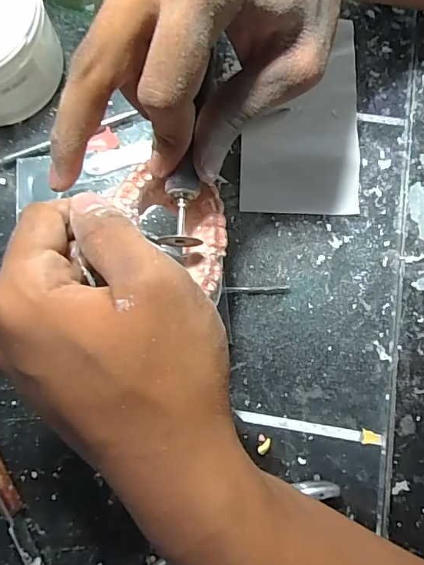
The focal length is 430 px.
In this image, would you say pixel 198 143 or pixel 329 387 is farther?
pixel 329 387

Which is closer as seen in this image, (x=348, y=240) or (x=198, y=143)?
(x=198, y=143)

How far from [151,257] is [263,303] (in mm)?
131

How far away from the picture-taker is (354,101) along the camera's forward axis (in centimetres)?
28.1

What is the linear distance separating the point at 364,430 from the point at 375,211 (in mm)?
131

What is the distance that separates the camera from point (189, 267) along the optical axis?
0.208 metres

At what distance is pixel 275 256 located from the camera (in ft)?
0.890

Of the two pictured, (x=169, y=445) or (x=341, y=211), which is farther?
(x=341, y=211)

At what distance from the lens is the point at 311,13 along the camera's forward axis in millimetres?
165

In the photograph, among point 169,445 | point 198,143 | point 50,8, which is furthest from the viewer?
point 50,8

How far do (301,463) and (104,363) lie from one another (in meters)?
0.163

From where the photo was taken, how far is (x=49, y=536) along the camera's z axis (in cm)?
24.7

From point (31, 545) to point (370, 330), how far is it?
0.744 feet

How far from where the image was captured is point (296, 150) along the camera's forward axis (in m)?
0.275

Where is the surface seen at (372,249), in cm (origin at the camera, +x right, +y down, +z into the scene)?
(9.9, -2.3, 27.4)

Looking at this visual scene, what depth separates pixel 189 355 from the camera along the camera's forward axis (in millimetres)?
148

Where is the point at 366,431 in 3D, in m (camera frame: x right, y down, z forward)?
(0.087, 0.083, 0.262)

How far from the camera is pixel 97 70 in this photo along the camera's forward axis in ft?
0.523

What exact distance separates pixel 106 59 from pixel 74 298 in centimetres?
9.4

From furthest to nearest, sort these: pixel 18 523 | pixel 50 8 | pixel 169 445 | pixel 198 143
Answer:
1. pixel 50 8
2. pixel 18 523
3. pixel 198 143
4. pixel 169 445

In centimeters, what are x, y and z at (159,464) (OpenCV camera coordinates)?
(-1.8, 5.9, 14.8)

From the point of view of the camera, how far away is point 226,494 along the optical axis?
15.3 cm

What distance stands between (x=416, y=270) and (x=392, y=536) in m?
0.150
